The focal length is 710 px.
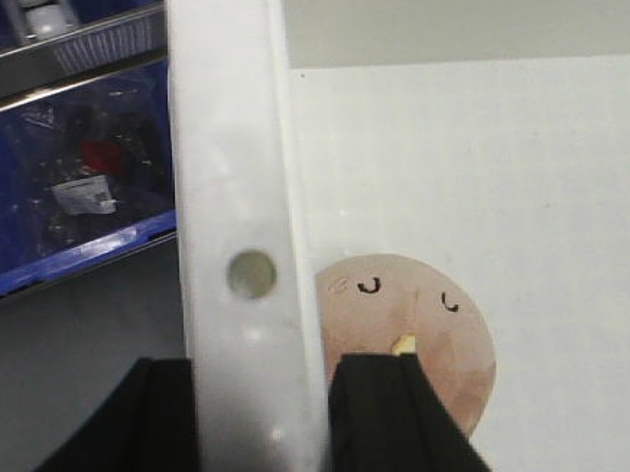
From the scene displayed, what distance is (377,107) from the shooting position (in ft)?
1.127

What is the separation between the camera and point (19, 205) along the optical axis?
92.0 centimetres

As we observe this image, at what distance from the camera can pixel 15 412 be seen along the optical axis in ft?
3.617

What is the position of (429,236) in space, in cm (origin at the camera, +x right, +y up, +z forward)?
(5.4, 0.0, 34.3)

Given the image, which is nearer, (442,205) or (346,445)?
(346,445)

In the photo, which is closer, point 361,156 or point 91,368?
point 361,156

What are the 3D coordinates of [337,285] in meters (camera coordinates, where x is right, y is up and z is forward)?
(0.010, -0.022, 0.319)

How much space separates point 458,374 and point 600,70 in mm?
172

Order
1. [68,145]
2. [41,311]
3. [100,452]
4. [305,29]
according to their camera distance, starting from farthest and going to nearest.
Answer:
1. [41,311]
2. [68,145]
3. [305,29]
4. [100,452]

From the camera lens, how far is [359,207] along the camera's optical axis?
1.125ft

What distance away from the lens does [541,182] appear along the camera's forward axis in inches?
13.66

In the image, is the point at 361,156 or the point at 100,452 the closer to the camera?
the point at 100,452

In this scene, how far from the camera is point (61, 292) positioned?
1.129 m

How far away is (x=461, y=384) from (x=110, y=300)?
91.4 centimetres

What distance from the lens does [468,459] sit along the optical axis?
8.7cm

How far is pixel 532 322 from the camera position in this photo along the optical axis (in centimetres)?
34.3

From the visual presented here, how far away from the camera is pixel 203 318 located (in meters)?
0.086

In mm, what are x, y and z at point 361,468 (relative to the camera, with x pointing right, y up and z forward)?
(5, -26, 83)

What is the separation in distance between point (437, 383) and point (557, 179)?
0.116 meters

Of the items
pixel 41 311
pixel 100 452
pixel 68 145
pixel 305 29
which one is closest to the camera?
pixel 100 452

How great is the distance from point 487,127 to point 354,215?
7.5cm

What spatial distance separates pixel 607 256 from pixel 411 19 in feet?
0.484

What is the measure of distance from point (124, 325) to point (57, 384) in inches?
5.40
